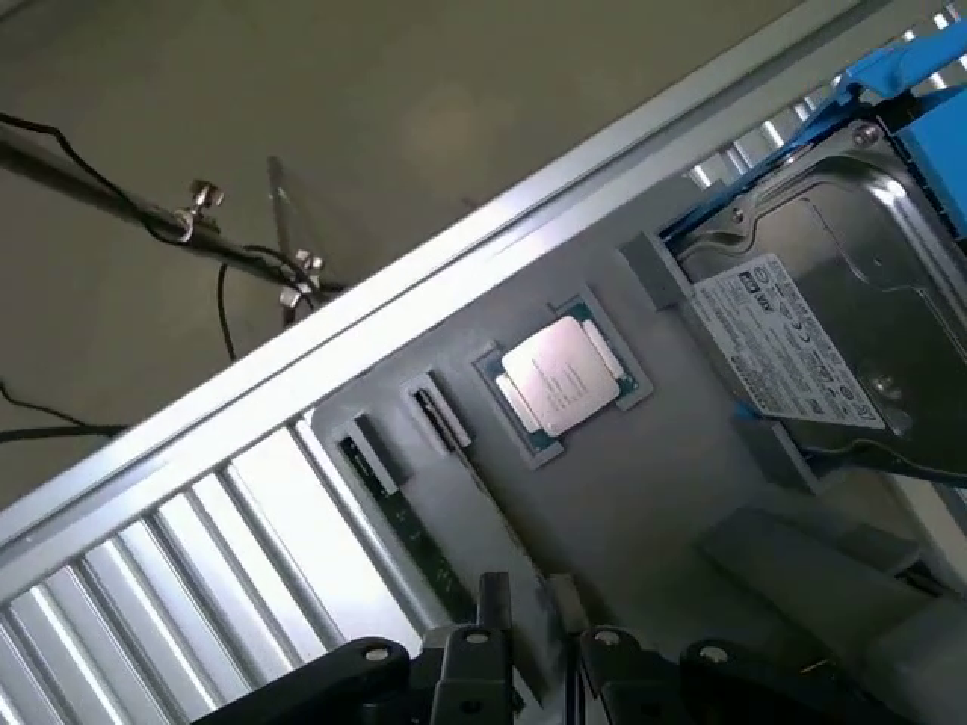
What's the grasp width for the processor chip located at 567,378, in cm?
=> Roughly 4.4 cm.
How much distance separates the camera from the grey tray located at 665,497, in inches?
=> The depth is 10.6 in.
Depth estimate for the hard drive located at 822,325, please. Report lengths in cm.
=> About 17.1 cm.
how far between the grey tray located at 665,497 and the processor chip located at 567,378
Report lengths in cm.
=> My estimate is 7.2 cm.
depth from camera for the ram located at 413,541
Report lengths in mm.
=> The ram located at 413,541 sits about 248 mm away.
